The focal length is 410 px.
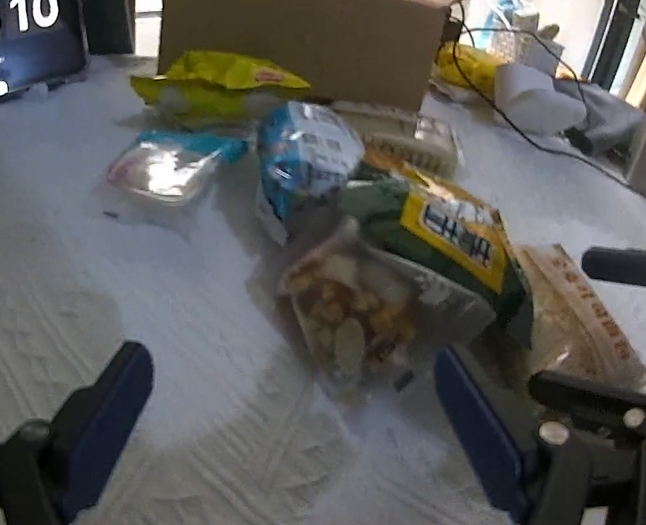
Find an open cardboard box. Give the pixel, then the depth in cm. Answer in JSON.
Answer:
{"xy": [300, 31], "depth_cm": 31.7}

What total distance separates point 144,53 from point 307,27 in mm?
260

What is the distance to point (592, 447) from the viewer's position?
0.07 metres

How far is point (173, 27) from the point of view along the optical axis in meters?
0.28

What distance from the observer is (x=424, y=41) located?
0.35 meters

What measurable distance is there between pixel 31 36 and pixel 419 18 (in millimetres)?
393

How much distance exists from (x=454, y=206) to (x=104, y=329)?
19.0 centimetres

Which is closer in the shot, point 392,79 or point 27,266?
point 27,266

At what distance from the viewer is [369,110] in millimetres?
345

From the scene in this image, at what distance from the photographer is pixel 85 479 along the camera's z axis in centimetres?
6.5

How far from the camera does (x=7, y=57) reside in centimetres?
27.9

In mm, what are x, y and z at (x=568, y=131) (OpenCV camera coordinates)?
(349, -178, 480)

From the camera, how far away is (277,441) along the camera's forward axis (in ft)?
0.50

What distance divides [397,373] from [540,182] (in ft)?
1.01

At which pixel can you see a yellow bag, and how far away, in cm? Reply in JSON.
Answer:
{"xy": [220, 84], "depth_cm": 25.5}

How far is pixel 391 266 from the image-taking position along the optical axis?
0.539 feet

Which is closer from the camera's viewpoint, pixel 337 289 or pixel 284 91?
pixel 337 289

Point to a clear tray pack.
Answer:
(167, 164)

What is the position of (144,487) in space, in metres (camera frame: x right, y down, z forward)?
(-0.064, 0.085, 0.124)

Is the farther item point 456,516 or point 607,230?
point 607,230
